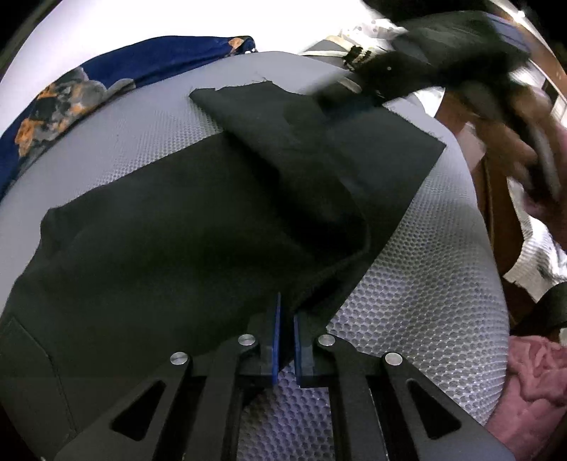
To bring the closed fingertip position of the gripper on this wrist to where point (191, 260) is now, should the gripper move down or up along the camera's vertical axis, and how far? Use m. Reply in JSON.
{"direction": "up", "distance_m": 0.022}

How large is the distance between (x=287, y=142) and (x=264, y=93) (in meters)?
0.151

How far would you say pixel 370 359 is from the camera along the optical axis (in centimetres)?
6.7

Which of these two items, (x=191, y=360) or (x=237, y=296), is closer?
(x=191, y=360)

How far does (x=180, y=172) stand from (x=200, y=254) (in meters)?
0.089

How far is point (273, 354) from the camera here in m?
0.074

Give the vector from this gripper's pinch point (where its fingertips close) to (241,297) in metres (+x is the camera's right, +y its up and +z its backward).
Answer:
(-0.025, 0.001, 0.005)

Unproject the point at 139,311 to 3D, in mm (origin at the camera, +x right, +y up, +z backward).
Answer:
(-93, -46, -112)

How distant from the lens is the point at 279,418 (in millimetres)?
96

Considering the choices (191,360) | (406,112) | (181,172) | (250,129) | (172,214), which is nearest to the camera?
(191,360)

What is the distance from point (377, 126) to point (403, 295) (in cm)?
24.8

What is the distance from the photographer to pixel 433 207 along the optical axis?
195 mm

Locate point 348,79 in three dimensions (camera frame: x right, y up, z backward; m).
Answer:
(0.030, 0.075, -0.079)

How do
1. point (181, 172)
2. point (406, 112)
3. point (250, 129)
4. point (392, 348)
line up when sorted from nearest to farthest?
point (392, 348) → point (181, 172) → point (250, 129) → point (406, 112)

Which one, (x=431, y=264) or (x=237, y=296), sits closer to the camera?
(x=237, y=296)

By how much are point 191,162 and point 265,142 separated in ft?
0.238

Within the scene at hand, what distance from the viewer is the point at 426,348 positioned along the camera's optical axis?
0.391ft

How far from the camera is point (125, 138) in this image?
20.8cm

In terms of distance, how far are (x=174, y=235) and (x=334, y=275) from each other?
0.112 m

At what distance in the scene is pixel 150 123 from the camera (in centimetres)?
22.7

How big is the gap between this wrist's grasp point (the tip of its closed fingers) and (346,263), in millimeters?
47

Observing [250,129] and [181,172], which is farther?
[250,129]

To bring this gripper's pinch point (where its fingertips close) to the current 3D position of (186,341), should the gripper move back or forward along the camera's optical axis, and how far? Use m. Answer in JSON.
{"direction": "back", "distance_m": 0.022}

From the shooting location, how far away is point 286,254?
143 millimetres

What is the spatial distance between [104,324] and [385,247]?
0.709 ft

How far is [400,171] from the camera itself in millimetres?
217

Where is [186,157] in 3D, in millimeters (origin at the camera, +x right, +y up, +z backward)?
(-95, 81, -187)
